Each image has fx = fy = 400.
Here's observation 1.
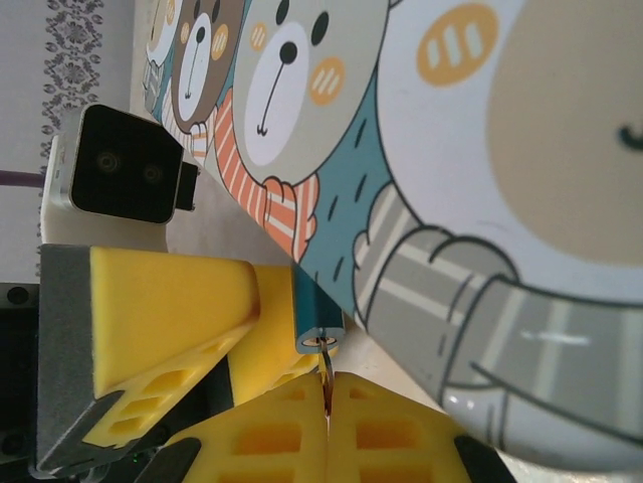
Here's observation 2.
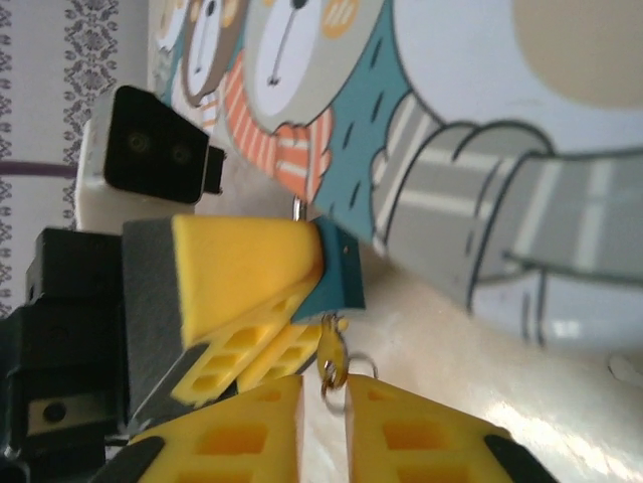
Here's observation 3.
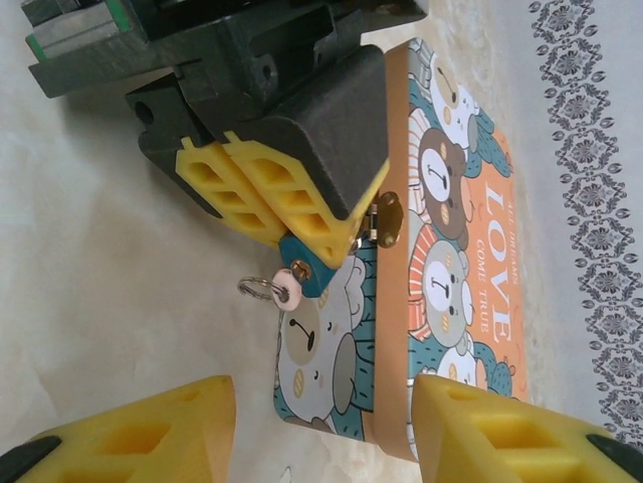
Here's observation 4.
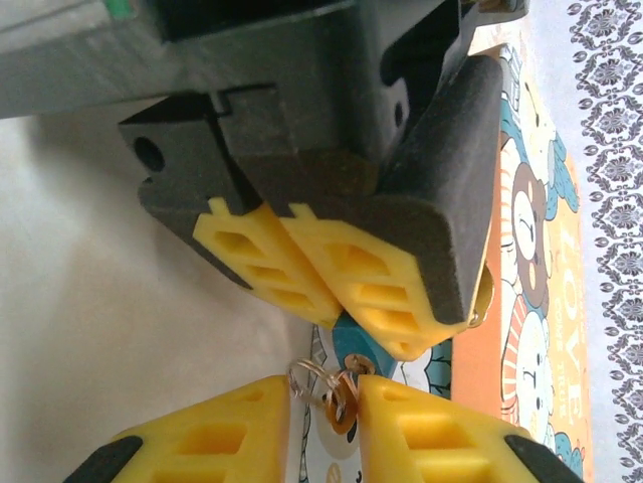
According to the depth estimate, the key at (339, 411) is 9.5 cm from the camera.
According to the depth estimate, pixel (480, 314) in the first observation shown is 3.9 cm from the camera.
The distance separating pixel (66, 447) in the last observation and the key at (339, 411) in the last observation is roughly 6.4 cm.
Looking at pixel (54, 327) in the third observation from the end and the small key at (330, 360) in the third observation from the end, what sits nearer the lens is the small key at (330, 360) in the third observation from the end.
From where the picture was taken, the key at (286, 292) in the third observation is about 13.9 cm away.
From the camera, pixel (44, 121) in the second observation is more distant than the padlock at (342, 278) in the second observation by 48.2 cm.
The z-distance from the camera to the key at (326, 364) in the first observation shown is 9.8 cm.
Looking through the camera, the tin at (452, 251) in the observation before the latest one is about 16.9 cm away.
